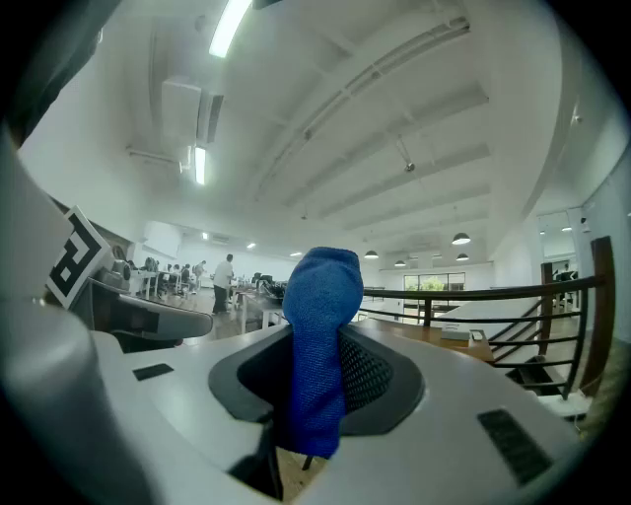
Query: Say which is nearer to the lens: the point at (427,130) or the point at (181,205). Answer in JSON.
Result: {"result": "point at (427,130)"}
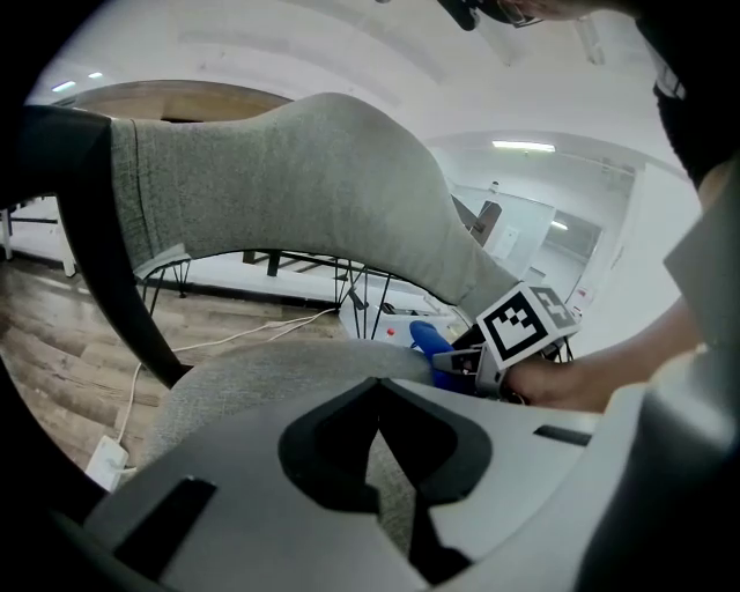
Query: Say which is nearer to the lens: the point at (535,325) or the point at (338,215). Answer in JSON.
Result: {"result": "point at (535,325)"}
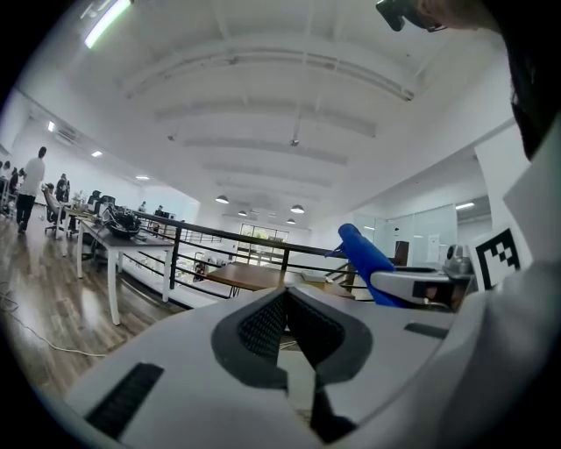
Query: Say which is nearer to the lens: the point at (367,158) or the point at (294,174). Answer in JSON.
Result: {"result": "point at (367,158)"}
